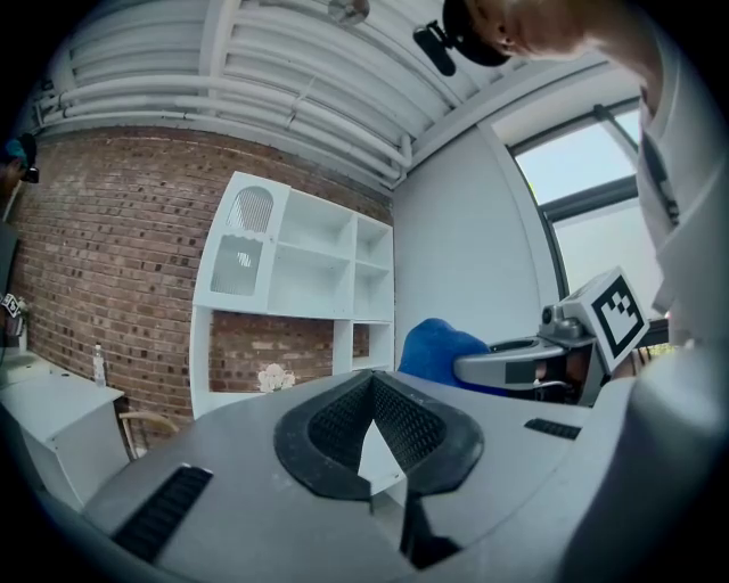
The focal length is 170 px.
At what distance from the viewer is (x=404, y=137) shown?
49.46 inches

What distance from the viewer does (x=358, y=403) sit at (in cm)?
8.6

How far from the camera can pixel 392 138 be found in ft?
4.268

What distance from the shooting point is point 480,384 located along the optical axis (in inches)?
5.09

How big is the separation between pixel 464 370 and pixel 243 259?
78.1 cm

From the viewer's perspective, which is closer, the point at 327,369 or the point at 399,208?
the point at 327,369

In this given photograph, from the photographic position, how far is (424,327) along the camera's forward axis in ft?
0.626

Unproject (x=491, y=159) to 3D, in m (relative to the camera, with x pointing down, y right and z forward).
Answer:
(-0.899, 0.862, 0.872)

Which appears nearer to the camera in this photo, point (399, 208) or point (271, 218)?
point (271, 218)

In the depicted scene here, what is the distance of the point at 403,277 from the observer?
4.736 ft

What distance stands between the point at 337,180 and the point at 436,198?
85.0cm

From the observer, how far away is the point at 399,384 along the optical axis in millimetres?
89

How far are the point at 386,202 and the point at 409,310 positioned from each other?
110.4 centimetres

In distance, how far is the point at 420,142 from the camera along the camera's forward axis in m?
1.233

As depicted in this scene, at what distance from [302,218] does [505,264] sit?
1.242m

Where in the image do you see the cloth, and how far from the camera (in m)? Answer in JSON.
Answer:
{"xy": [439, 349], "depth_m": 0.162}

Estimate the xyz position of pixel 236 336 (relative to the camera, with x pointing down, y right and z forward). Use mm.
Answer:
(261, -710, 775)

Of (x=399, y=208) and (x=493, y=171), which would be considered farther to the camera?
(x=399, y=208)
